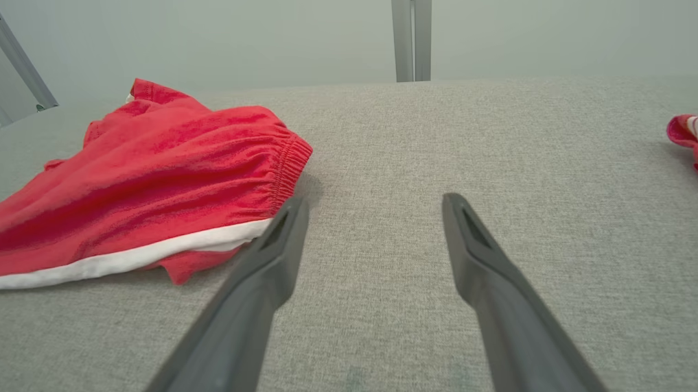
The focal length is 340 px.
How long would a straight line from point x=309, y=27 to point x=426, y=263 be?
(1) 0.153 metres
(2) 0.394 metres
(3) 0.245 metres
(4) 0.631 metres
(4)
How far away does point x=327, y=22 sit from the point where this was shot?
(1) 0.668 metres
(2) 0.262 metres
(3) 0.419 metres
(4) 1.065 metres
(1)
Point x=405, y=116 closer than 0.2 metres to the lens?
(1) Yes
(2) No
(2)
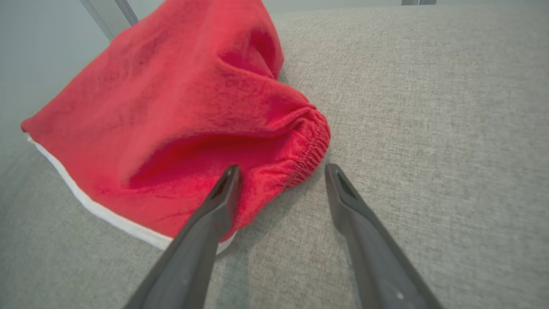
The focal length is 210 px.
How long would a straight line from point x=458, y=52 to point x=297, y=44 be?
(1) 0.133 metres
(2) 0.090 metres
(3) 0.061 metres
(4) 0.197 metres
(1)
How far away does point x=431, y=284 sit from the point where this was shot?
(1) 0.137 metres
(2) 0.044 metres
(3) 0.240 metres
(4) 0.078 metres
(4)
Point x=51, y=280 closer than 0.05 metres to the lens?
(1) No
(2) Yes
(1)
